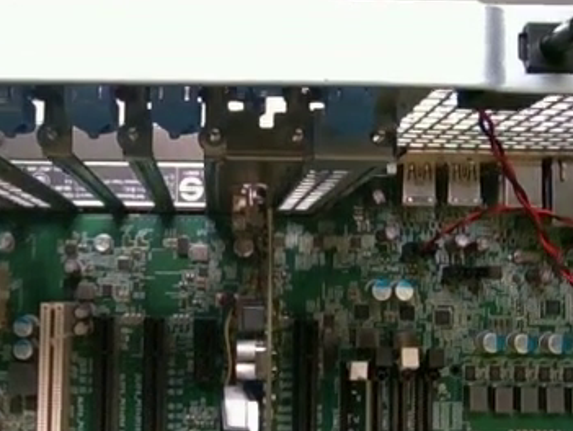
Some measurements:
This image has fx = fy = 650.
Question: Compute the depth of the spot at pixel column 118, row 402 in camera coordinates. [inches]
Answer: 10.0 in.

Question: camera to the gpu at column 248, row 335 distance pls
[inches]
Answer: 8.0 in.

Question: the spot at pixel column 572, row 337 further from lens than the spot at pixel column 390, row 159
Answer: Yes.

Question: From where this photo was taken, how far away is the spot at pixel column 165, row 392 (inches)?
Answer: 10.1 in.

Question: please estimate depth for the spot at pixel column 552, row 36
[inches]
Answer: 4.9 in.

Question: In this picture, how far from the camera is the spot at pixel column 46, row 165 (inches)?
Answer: 7.0 in.

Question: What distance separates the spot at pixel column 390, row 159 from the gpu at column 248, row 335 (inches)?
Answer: 2.9 in.

